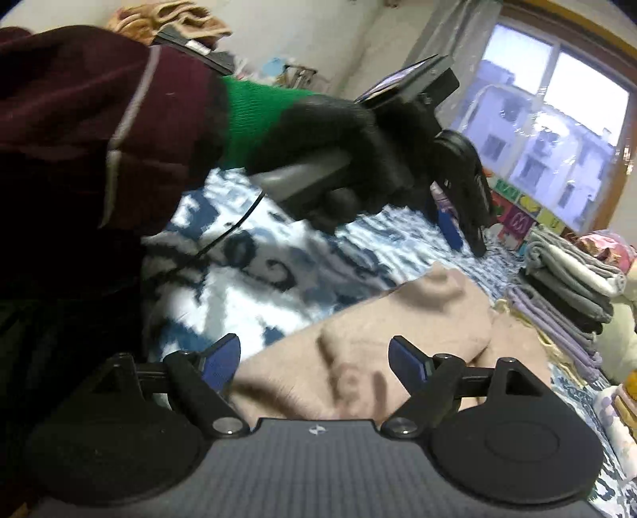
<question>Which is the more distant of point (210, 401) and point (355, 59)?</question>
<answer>Point (355, 59)</answer>
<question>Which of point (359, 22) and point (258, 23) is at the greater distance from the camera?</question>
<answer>Point (359, 22)</answer>
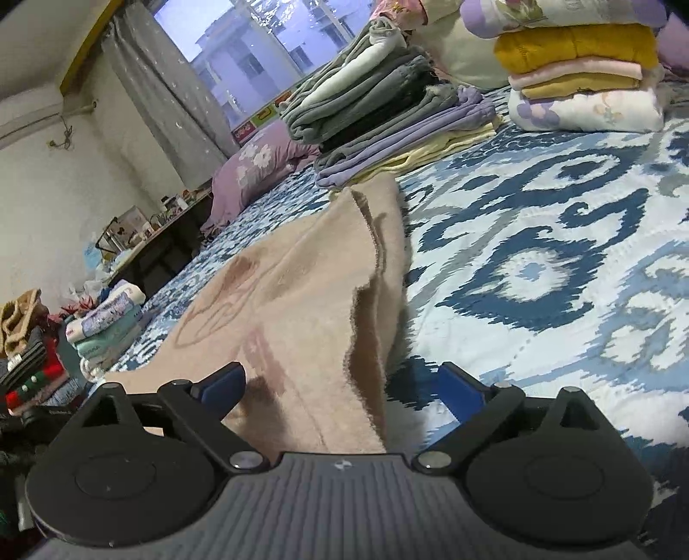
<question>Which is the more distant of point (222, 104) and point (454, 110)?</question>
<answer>Point (222, 104)</answer>
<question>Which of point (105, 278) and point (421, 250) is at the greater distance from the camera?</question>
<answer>Point (105, 278)</answer>
